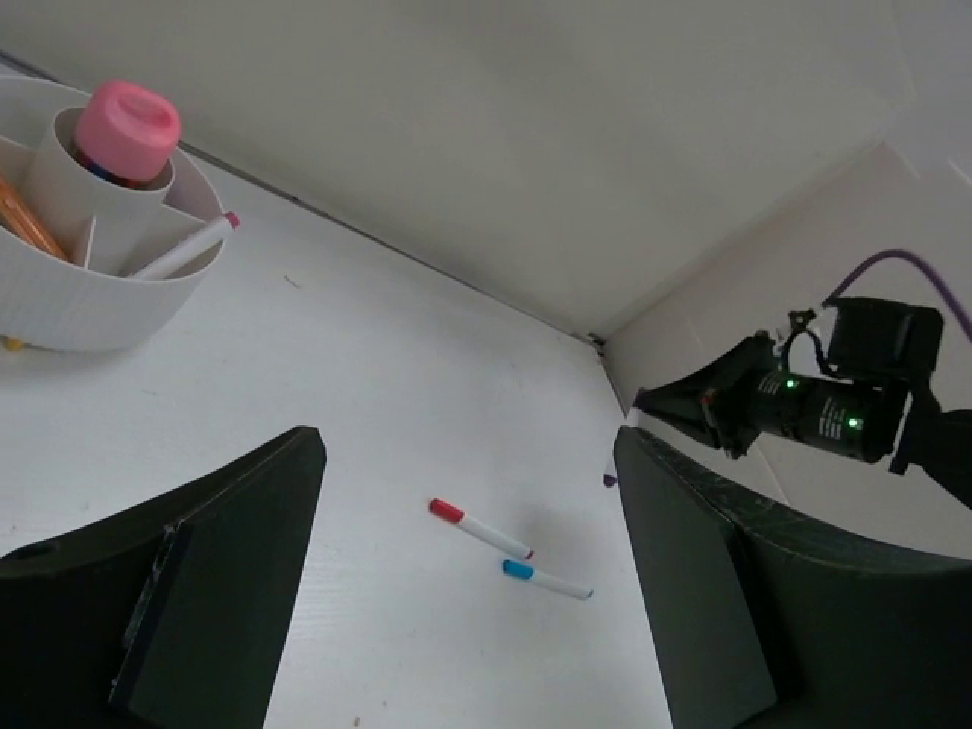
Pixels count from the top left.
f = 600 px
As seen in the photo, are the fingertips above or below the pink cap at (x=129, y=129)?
The fingertips appear below the pink cap at (x=129, y=129) in the photo.
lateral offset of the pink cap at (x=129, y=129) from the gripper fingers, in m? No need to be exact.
Probably 0.18 meters to the left.
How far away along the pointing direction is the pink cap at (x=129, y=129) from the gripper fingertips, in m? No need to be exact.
0.20 meters or so.
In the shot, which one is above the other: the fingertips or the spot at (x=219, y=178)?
The spot at (x=219, y=178) appears above the fingertips in the shot.
